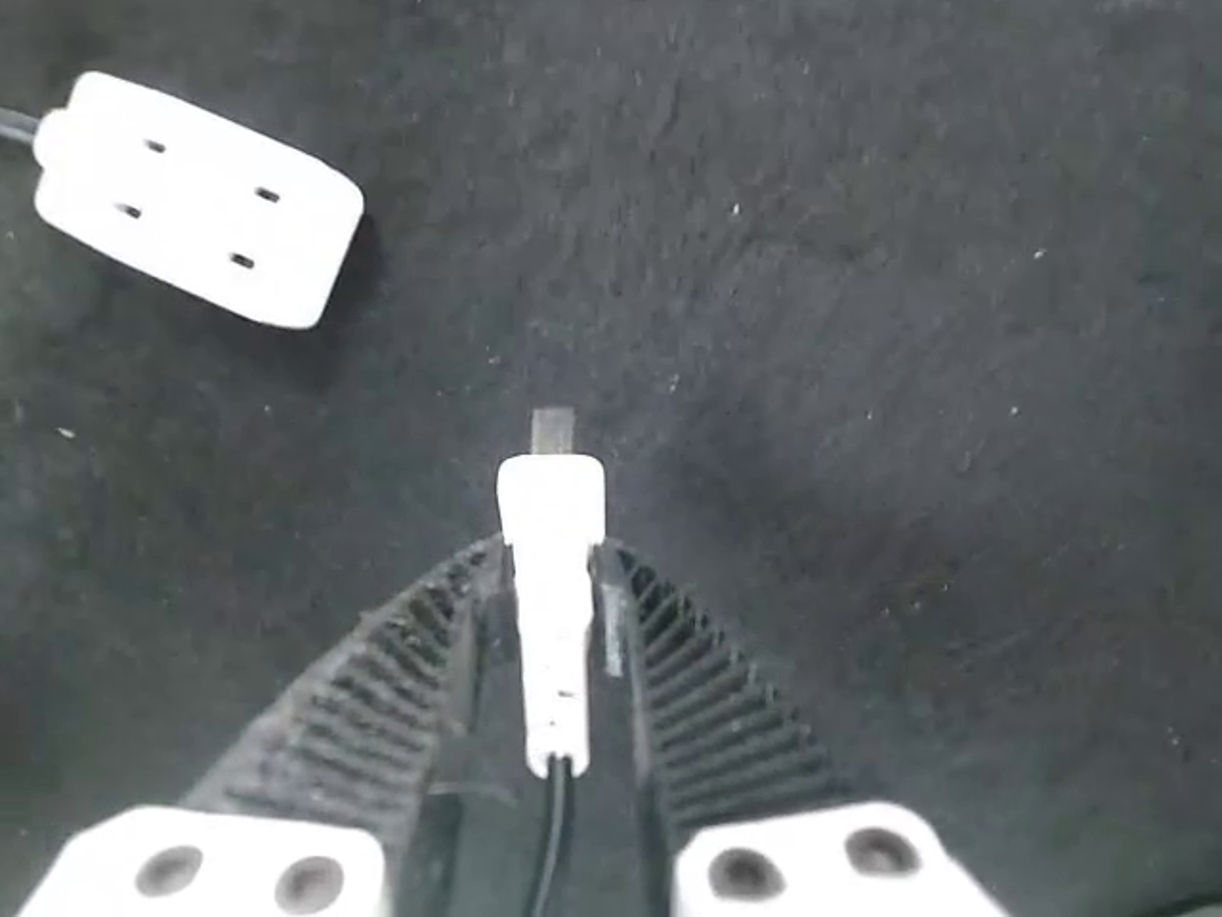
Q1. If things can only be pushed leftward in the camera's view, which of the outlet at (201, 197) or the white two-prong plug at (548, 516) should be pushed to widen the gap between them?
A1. the outlet

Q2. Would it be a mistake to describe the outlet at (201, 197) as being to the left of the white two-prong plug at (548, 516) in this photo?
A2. no

